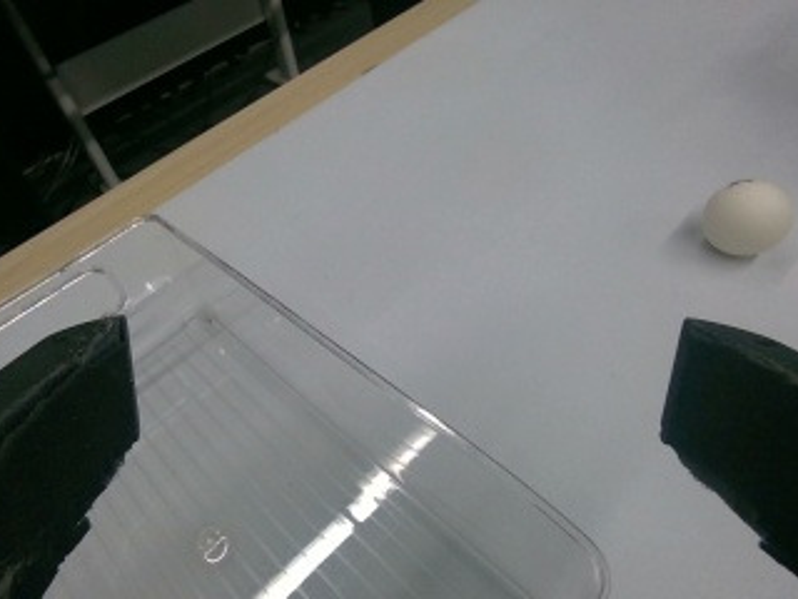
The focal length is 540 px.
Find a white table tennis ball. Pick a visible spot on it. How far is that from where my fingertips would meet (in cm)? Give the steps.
Where the fingertips would meet: at (397, 335), depth ≈ 11.4 cm
White table tennis ball: at (749, 205), depth ≈ 27.2 cm
Forward = object depth - fingertip depth = 27.2 - 11.4 = 15.8 cm
Right of the fingertips ≈ 19.2 cm
Down from the fingertips ≈ -5.5 cm
Total distance = √(forward² + right² + down²) = √(15.8² + 19.2² + (-5.5)²) = 25.5 cm
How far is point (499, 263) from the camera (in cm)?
32.6
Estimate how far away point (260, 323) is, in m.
0.33
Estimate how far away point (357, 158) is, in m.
0.42
